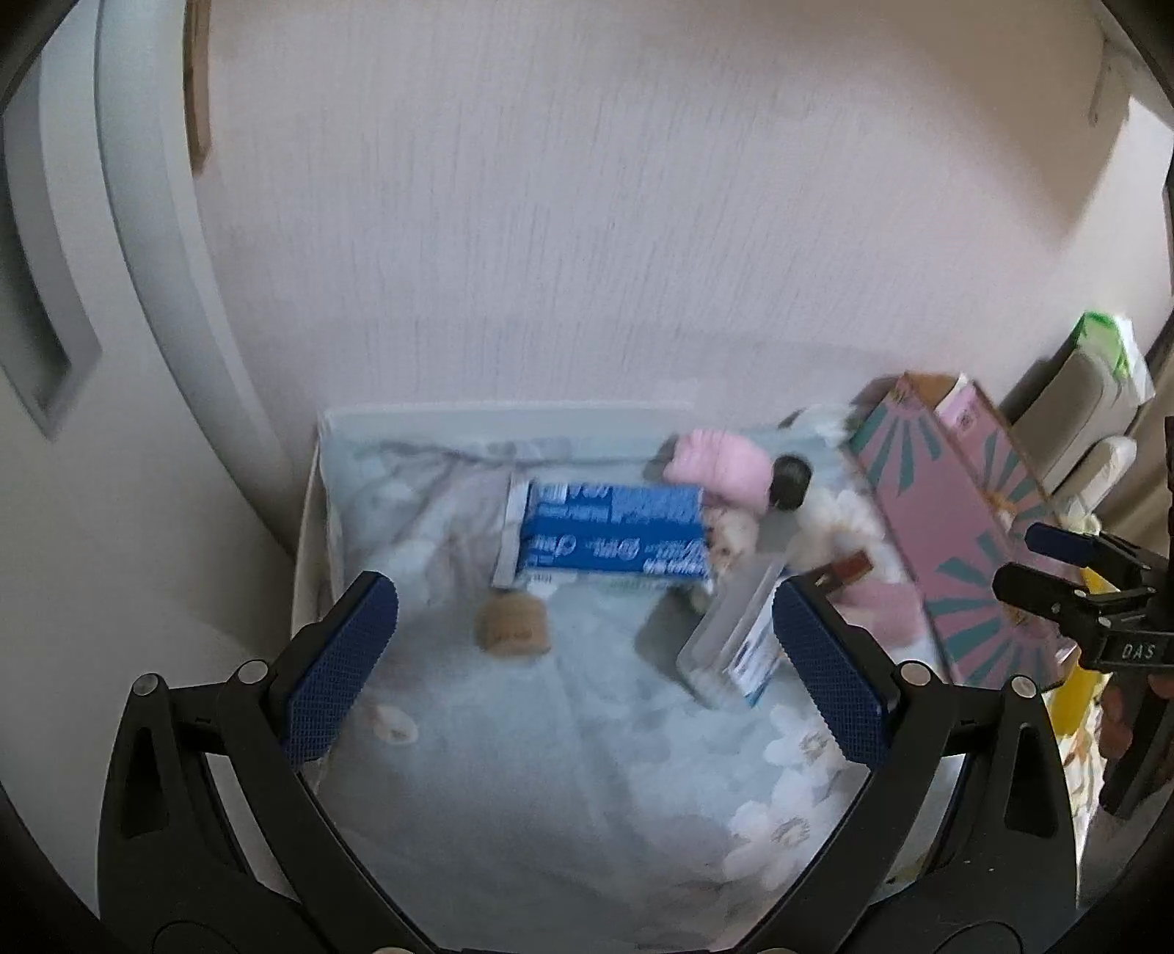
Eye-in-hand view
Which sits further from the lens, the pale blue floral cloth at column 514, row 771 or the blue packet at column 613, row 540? The blue packet is more distant.
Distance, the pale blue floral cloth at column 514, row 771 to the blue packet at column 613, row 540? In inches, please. roughly 6.0 inches
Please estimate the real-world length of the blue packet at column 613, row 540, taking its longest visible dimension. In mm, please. 131 millimetres.
